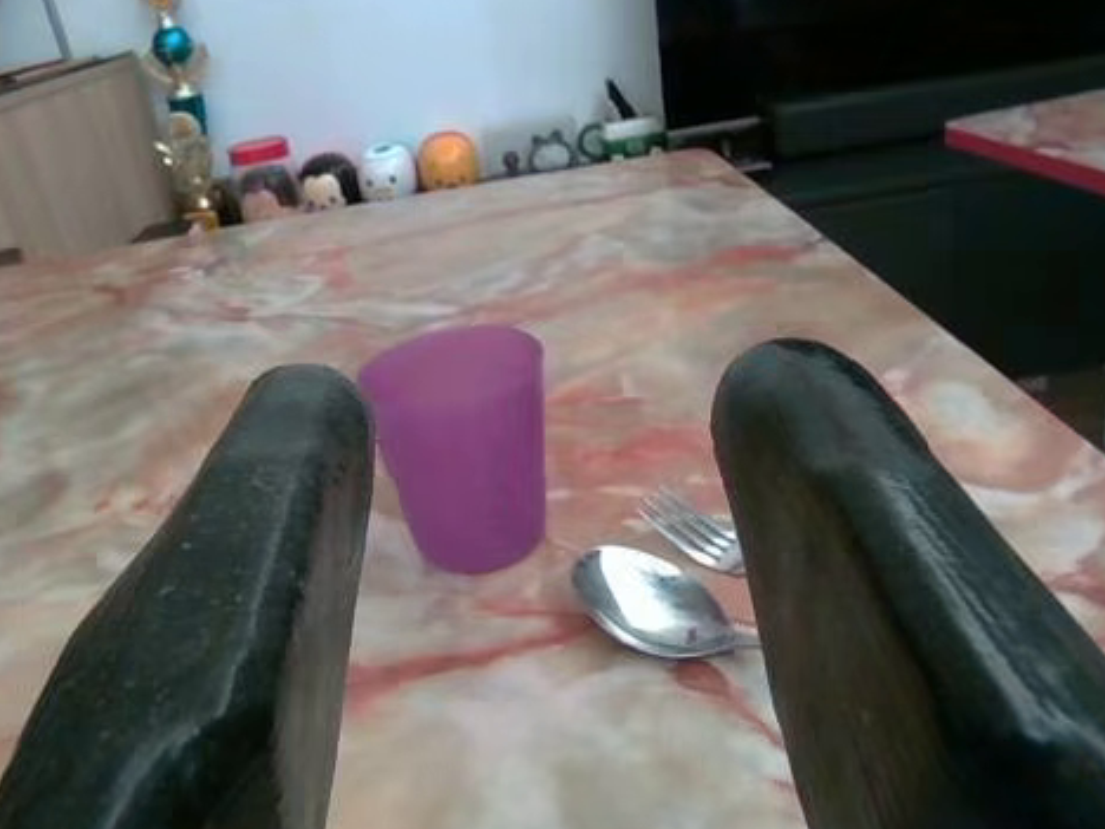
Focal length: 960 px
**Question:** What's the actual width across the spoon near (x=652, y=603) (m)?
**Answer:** A gripper closing on the spoon near (x=652, y=603) needs an opening of about 0.033 m.

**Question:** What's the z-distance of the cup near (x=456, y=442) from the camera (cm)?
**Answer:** The cup near (x=456, y=442) appears at a camera distance of 34.6 cm.

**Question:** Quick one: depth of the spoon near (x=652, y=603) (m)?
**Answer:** The z-distance from the camera to the spoon near (x=652, y=603) is 0.320 m.

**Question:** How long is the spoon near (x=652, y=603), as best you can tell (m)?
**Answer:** The span of the spoon near (x=652, y=603) along its longest direction is 0.060 m.

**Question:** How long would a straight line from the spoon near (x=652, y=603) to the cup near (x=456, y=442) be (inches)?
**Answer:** The segment joining the spoon near (x=652, y=603) and the cup near (x=456, y=442) has a length of 3.5 in.

